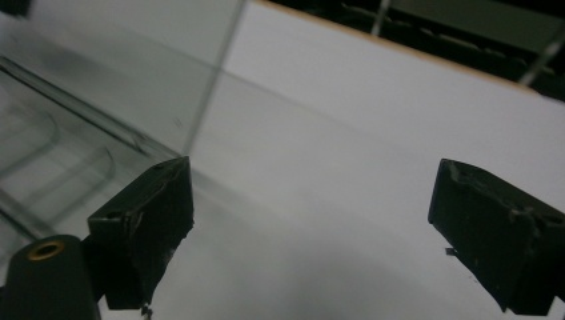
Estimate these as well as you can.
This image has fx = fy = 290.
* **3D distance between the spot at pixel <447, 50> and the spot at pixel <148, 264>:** 218.1 cm
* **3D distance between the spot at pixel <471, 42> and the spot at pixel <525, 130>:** 198.2 cm
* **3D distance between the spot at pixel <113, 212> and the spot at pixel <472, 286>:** 20.3 cm
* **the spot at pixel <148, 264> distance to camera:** 6.8 cm
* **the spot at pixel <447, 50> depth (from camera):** 182.3 cm
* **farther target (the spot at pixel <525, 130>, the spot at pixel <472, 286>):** The spot at pixel <525, 130>
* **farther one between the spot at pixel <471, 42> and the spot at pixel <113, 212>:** The spot at pixel <471, 42>
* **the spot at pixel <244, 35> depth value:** 35.7 cm
